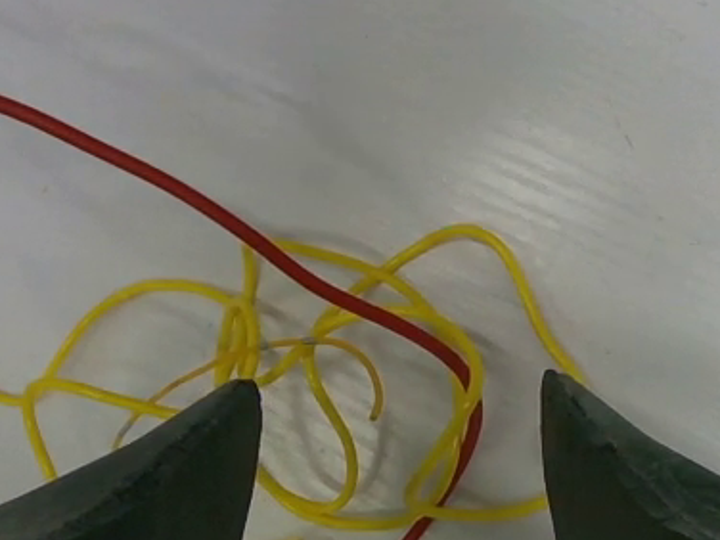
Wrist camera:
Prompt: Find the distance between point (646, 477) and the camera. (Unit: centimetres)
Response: approximately 8.8 cm

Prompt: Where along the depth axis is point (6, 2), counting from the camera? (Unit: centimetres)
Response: approximately 23.6 cm

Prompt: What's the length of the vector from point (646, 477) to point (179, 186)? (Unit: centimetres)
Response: approximately 16.1 cm

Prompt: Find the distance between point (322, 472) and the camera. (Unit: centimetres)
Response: approximately 20.0 cm

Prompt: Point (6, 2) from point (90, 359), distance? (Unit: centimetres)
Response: approximately 10.9 cm

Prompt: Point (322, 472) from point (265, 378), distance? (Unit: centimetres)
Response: approximately 2.9 cm

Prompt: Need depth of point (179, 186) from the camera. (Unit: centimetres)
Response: approximately 21.6 cm

